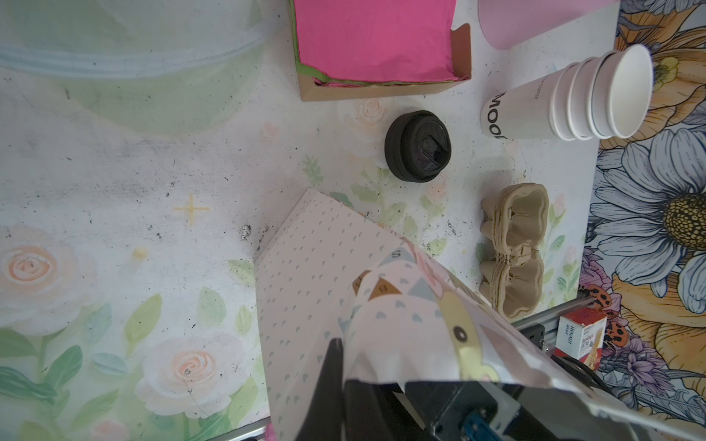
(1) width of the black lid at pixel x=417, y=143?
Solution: Approximately 0.089 m.
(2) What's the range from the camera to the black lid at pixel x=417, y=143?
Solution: Approximately 0.318 m.
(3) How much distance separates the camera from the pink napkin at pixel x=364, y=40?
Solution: Approximately 0.265 m.
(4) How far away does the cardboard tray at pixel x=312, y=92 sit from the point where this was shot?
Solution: Approximately 0.263 m.
